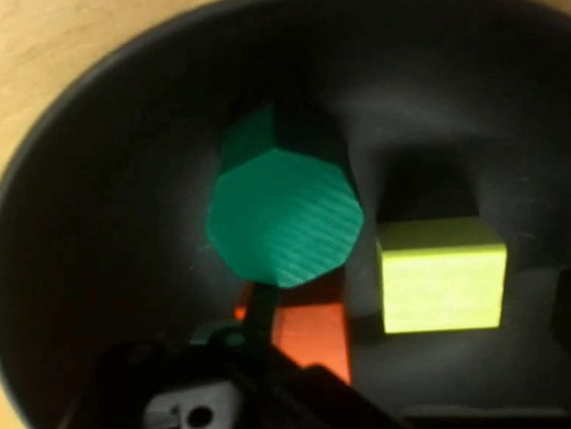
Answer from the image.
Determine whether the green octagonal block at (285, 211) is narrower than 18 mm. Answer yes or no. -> No
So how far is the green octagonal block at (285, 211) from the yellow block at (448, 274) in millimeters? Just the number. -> 53
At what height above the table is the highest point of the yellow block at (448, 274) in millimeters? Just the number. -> 35
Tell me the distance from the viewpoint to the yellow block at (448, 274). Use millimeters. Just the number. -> 149
